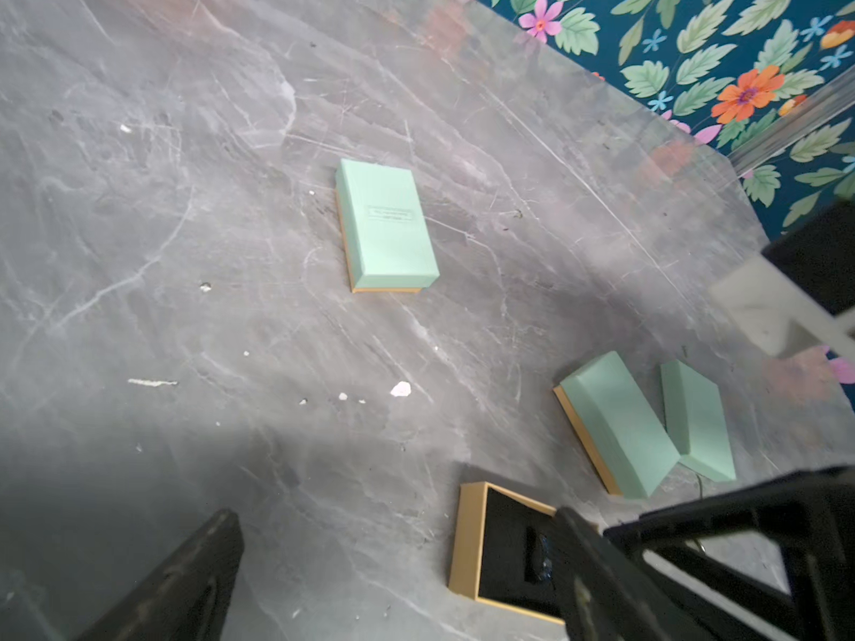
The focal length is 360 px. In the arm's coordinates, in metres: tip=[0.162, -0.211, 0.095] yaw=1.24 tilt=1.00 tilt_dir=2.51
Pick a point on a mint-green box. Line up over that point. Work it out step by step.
Mint-green box: at (389, 250)
Where the gripper would land: (322, 522)
Gap right in the image ≈ 0.019 m
Gap up in the image ≈ 0.132 m
Image right, in the arm's axes = (cos(yaw), sin(yaw)) = (cos(1.24), sin(1.24)) = (0.325, 0.946)
Image up, in the arm's axes = (-sin(yaw), cos(yaw)) = (-0.946, 0.325)
Move = gap right * image right + gap up * image up = 0.019 * (0.325, 0.946) + 0.132 * (-0.946, 0.325) = (-0.119, 0.061) m
New position = tip + move = (0.162, -0.211) + (-0.119, 0.061) = (0.043, -0.150) m
Distance to move = sqrt((-0.119)^2 + 0.061^2) = 0.134 m
Lined up already (within 0.02 m)? 0.134 >= 0.02, so no
